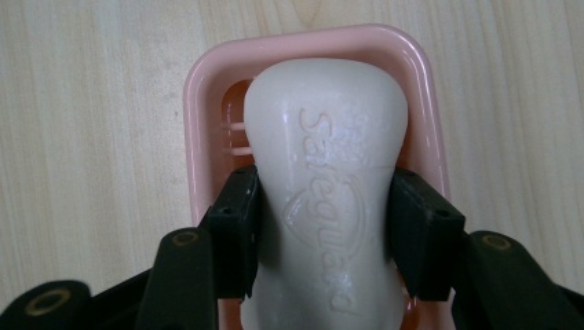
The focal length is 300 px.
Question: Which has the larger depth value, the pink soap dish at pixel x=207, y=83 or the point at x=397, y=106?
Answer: The pink soap dish at pixel x=207, y=83.

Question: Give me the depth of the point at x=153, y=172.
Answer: ~13.5 centimetres.

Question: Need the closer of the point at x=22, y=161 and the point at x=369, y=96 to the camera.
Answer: The point at x=369, y=96.

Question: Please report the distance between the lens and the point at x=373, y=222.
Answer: ~7.5 centimetres.

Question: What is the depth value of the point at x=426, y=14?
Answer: ~13.1 centimetres.

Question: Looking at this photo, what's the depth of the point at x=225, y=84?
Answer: ~10.3 centimetres.

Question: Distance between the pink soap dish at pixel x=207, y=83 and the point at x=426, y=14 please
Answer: ~10.0 centimetres.

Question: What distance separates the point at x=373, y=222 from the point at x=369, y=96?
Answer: ~3.2 centimetres.

